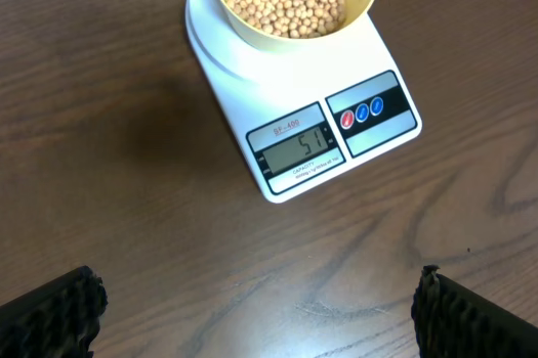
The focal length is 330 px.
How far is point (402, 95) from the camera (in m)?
0.284
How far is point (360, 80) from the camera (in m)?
0.280
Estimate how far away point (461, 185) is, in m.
0.295
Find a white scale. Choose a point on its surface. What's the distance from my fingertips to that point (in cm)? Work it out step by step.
Where the fingertips would meet: pixel (259, 291), depth ≈ 9.5 cm
White scale: pixel (318, 106), depth ≈ 27.4 cm
Forward = object depth - fingertip depth = 27.4 - 9.5 = 17.9 cm
Right of the fingertips ≈ 4.6 cm
Down from the fingertips ≈ -8.9 cm
Total distance = √(forward² + right² + down²) = √(17.9² + 4.6² + (-8.9)²) = 20.5 cm
